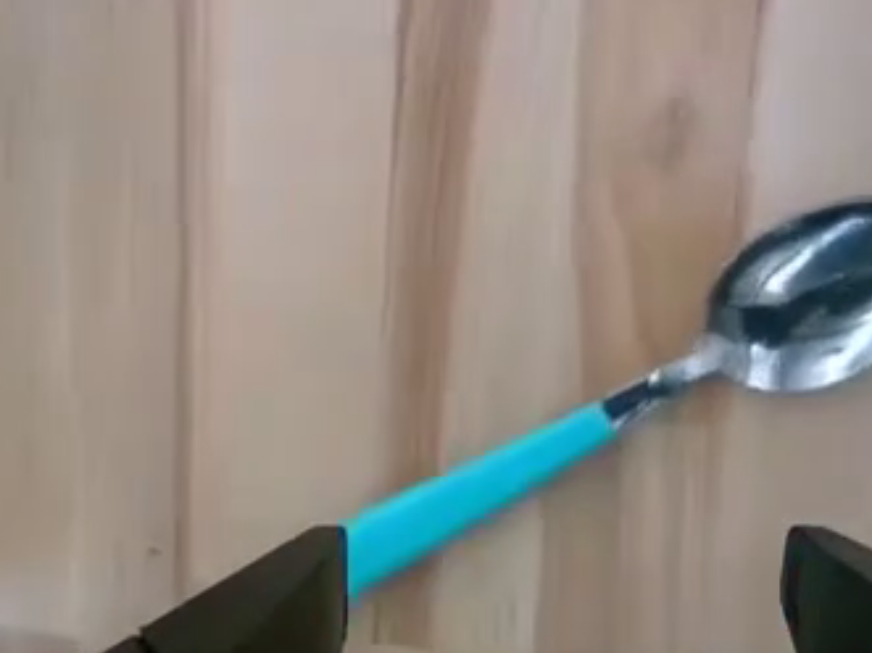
**Suppose the picture were reflected as in a mirror. Where would the spoon at <839, 285> sit relative to the gripper, left or right?
A) left
B) right**
A

**If the spoon at <839, 285> and the teal handle at <407, 525> were packed in a box in reverse order from how the photo shows them, which side would the spoon at <839, 285> be on, right or left?
A) right
B) left**
B

